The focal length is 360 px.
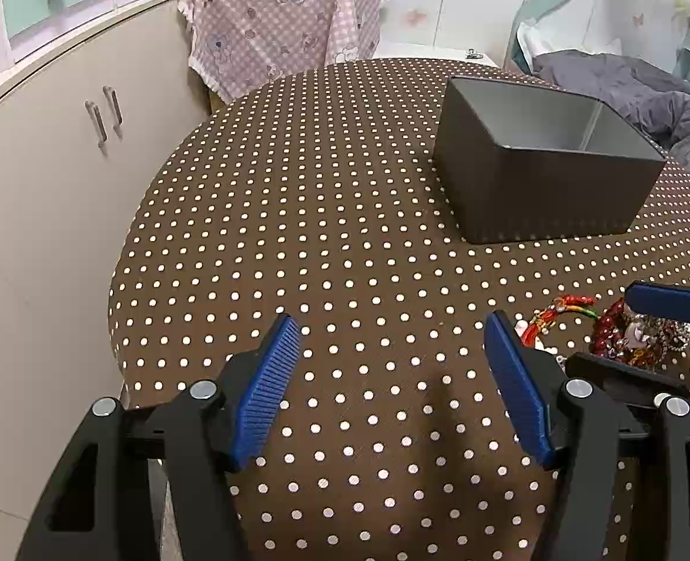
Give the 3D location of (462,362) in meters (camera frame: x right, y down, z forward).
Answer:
(0.052, 0.038, 0.156)

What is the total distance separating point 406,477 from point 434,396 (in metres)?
0.038

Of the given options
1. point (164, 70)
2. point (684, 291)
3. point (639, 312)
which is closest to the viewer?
point (684, 291)

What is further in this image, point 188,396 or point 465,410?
point 465,410

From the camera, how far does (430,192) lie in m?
0.230

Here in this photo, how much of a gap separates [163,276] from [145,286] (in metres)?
0.012

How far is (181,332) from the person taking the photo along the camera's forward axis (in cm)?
16.1

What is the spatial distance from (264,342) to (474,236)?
0.141 meters

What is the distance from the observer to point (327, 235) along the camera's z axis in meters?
0.203

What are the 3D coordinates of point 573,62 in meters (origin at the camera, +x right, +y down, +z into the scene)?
(0.917, -0.863, 1.053)

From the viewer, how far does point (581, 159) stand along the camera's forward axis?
154 mm

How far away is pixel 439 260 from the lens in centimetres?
19.3

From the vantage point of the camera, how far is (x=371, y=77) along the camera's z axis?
0.350 m

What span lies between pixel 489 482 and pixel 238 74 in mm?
1116

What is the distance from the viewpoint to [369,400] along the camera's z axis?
146 millimetres

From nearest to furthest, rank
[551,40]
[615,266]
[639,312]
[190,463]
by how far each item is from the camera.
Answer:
[190,463] → [639,312] → [615,266] → [551,40]

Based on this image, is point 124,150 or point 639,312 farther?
point 124,150

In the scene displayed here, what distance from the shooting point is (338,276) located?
185mm

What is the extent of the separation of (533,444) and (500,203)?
139 mm

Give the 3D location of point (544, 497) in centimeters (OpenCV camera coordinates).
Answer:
(7.6, 9.3, 11.3)

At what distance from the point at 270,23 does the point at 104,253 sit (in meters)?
0.728

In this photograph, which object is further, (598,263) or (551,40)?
(551,40)

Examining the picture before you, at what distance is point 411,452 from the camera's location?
13.2 cm
